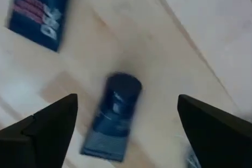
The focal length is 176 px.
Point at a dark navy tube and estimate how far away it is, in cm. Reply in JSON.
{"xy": [114, 115], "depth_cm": 13.6}
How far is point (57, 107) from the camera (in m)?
0.08
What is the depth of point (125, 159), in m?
0.18
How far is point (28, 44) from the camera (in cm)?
14.6
